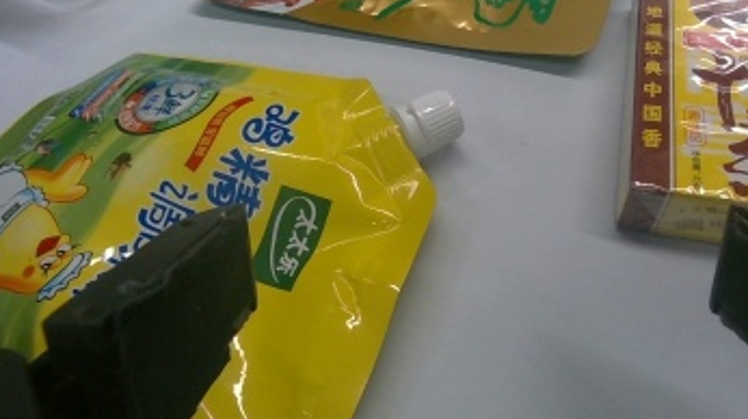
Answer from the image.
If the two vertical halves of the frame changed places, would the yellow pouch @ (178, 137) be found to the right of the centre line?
yes
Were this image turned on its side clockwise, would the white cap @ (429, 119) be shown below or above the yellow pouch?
below
